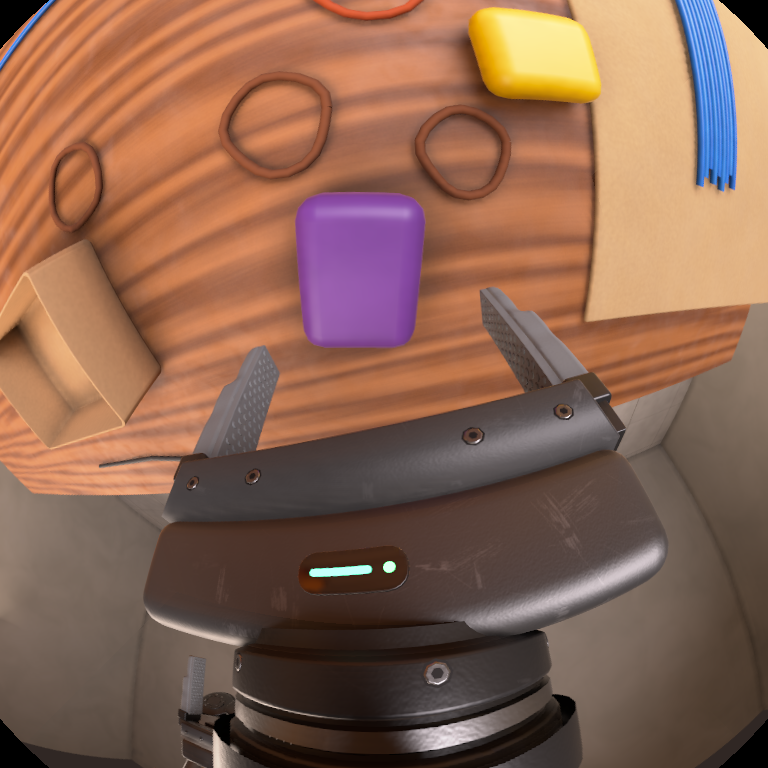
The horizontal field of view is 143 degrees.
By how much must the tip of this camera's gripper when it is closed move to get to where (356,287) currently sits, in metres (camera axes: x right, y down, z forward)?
(-0.013, -0.040, 0.051)

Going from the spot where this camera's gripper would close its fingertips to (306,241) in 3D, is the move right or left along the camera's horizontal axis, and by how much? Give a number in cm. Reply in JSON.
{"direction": "left", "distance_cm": 4.5}

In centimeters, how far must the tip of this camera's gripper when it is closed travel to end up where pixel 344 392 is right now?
18.1

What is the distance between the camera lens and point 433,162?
0.188m

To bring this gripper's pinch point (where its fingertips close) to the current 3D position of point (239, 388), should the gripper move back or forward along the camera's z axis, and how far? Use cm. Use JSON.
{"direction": "back", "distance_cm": 2.7}

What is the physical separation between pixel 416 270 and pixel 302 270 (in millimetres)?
79

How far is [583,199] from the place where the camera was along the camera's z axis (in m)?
0.199

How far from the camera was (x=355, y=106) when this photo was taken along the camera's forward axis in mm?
157

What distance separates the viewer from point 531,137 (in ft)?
0.554

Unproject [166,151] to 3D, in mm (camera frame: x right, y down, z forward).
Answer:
(-178, -191, 154)

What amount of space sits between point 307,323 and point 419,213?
113mm

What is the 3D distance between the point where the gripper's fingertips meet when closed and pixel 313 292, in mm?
78

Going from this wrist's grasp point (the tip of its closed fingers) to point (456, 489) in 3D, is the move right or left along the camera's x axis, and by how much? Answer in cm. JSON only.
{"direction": "right", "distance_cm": 1.9}

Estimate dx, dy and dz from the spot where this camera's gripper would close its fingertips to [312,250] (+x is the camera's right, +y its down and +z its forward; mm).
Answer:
(-41, -61, 33)

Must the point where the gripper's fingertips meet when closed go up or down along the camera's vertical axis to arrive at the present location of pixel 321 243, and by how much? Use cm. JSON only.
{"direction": "up", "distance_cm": 6.4}

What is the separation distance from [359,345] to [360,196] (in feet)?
0.364

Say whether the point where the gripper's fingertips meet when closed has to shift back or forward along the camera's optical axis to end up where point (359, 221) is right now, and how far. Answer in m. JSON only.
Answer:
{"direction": "forward", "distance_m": 0.023}

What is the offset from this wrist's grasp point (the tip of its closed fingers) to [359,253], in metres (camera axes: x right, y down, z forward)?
(-0.010, -0.059, 0.036)

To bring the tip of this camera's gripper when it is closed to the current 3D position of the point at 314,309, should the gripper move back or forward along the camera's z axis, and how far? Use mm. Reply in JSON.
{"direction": "forward", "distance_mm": 61}

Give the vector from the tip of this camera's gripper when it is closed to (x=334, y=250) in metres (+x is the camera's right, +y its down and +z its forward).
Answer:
(-0.026, -0.060, 0.034)
